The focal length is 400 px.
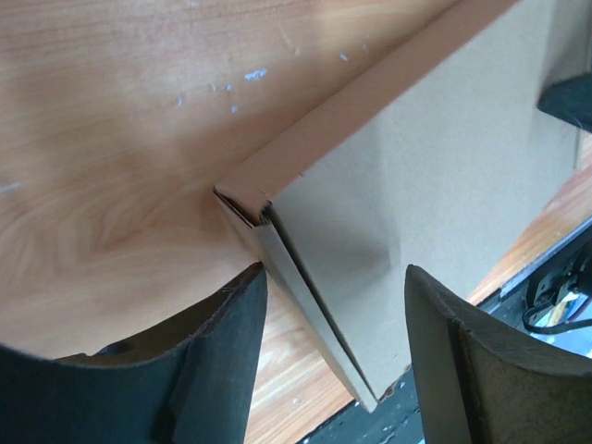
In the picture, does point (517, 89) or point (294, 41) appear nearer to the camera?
point (294, 41)

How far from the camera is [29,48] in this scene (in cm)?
10.5

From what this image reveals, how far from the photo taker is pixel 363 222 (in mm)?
137

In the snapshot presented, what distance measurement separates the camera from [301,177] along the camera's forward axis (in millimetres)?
118

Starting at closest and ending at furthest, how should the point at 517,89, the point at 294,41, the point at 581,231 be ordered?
1. the point at 294,41
2. the point at 517,89
3. the point at 581,231

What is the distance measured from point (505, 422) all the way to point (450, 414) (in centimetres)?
3.1

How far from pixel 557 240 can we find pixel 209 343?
0.383m

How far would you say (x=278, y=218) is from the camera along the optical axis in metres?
0.117

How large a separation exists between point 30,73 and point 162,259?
0.219 feet

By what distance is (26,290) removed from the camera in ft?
0.416

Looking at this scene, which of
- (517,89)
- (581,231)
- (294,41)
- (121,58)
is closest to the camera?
(121,58)

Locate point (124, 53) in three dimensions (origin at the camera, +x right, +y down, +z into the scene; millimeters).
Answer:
(-47, -47, 116)

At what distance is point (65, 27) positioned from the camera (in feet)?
0.351

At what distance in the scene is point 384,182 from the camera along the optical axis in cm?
13.7

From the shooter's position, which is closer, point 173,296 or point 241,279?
point 241,279

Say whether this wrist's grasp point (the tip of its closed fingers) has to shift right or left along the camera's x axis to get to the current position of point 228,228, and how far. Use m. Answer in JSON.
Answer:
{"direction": "left", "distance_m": 0.040}

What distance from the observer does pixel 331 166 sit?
12.3cm

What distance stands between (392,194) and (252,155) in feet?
0.173

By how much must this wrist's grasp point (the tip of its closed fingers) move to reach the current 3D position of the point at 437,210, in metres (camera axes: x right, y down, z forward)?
(0.044, -0.024, 0.012)

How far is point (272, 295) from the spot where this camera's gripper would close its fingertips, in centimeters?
4.5

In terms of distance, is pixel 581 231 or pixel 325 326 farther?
pixel 581 231

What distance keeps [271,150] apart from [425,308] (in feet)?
0.244

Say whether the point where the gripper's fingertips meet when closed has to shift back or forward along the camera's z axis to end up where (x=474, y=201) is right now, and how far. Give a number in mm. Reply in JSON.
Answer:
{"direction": "forward", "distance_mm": 26}

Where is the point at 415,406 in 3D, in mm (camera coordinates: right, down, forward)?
(97, 149, 311)

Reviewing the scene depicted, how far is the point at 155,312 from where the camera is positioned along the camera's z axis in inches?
6.05

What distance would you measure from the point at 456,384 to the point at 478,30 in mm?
127

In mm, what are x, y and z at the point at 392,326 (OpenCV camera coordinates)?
(42, 45, 168)
